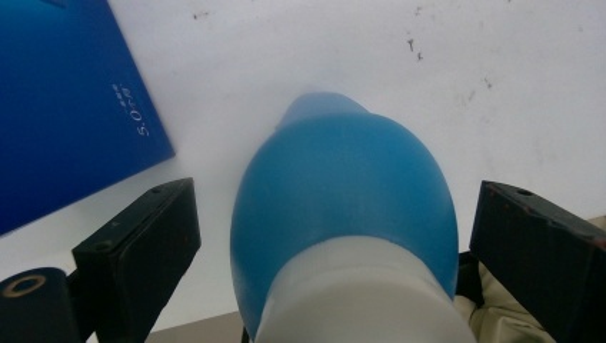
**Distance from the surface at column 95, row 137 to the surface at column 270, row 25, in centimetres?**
12 centimetres

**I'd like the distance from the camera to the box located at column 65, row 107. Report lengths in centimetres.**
14 centimetres

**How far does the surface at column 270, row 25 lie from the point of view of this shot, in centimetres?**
20 centimetres

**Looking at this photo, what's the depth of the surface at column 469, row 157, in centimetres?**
22 centimetres

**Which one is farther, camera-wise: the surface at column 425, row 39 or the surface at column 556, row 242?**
the surface at column 425, row 39

